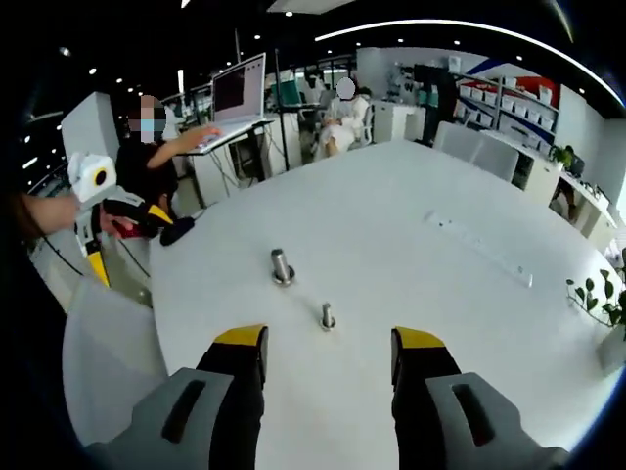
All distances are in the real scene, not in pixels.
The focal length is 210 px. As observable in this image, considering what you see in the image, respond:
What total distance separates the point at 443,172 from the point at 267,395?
2.641 feet

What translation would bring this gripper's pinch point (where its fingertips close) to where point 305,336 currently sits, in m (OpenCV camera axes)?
(-0.023, 0.068, 0.132)

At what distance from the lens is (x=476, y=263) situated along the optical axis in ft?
1.05

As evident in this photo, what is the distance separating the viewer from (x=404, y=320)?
0.857 ft

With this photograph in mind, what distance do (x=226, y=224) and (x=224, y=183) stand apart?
1.53 m

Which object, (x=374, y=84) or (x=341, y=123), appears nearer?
(x=341, y=123)

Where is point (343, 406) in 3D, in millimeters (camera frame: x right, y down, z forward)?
(27, 193, 181)

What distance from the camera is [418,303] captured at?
11.00 inches

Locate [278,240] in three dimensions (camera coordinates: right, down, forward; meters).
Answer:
(-0.083, 0.002, 0.406)

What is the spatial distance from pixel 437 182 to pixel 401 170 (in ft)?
0.43

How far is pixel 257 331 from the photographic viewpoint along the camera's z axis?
3.93 inches

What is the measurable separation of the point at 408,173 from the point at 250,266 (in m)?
0.56

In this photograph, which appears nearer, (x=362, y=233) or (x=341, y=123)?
(x=362, y=233)

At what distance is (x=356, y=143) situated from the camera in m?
2.12

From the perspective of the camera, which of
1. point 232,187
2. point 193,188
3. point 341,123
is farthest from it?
point 193,188

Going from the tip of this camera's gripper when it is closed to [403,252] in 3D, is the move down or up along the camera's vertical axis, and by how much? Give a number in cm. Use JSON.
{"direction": "up", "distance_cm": 3.8}

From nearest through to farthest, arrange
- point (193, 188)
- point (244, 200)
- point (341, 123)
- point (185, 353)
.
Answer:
1. point (185, 353)
2. point (244, 200)
3. point (341, 123)
4. point (193, 188)

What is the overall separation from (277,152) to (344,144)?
0.71 m

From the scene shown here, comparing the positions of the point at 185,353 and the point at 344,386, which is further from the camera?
the point at 185,353

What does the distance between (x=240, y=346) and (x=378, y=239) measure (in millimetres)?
345

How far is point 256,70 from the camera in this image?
490mm

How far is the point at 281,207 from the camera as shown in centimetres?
50.0

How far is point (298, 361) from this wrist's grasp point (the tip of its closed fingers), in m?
0.14

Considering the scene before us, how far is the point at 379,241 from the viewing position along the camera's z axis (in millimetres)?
387

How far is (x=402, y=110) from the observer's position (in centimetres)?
283.2

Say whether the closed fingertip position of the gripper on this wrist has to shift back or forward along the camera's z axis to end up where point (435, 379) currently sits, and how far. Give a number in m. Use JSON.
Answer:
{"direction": "back", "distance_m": 0.073}

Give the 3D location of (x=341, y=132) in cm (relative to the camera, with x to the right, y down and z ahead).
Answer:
(22.5, -110.4, 194.9)
